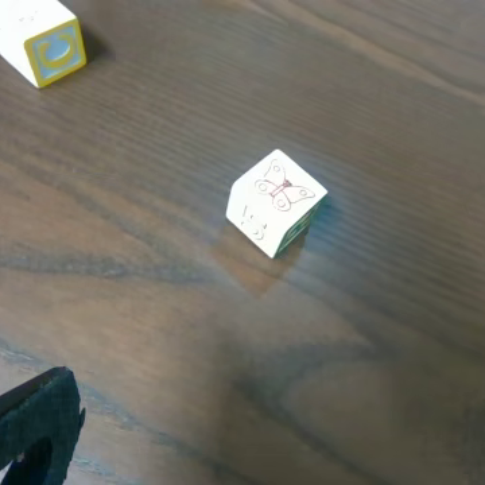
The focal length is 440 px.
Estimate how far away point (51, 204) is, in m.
0.193
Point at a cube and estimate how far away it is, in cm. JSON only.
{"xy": [278, 196], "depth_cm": 18.6}
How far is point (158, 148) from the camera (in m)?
0.218
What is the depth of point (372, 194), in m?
0.235
